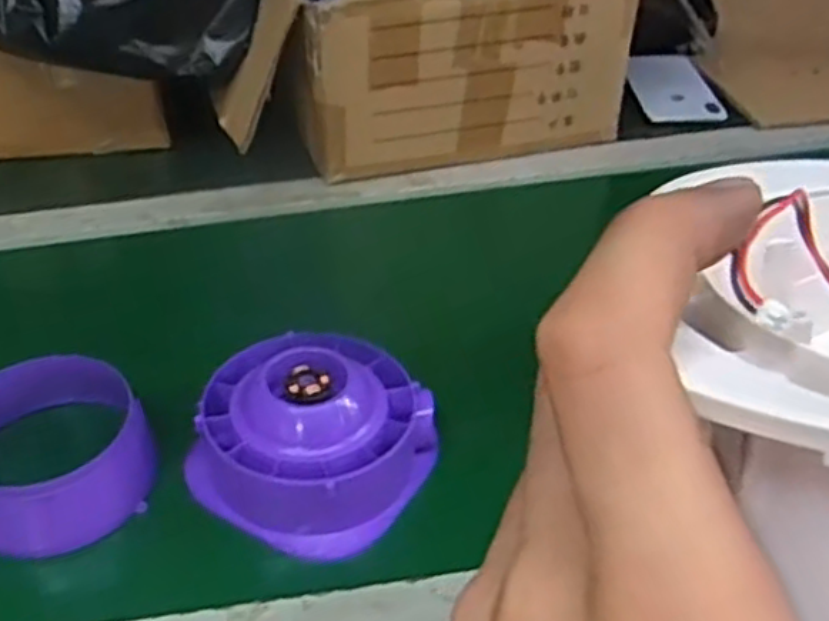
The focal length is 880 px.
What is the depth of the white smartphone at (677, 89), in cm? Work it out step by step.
Edges: (630, 59), (727, 119)
True size parallel to the image plane ≈ 11.8 cm
Size in the image = √((727 - 630)² + (119 - 59)²) = 114 px
Distance = focal length · true size / size in the image = 880 · 11.8 / 114 = 91.1 cm
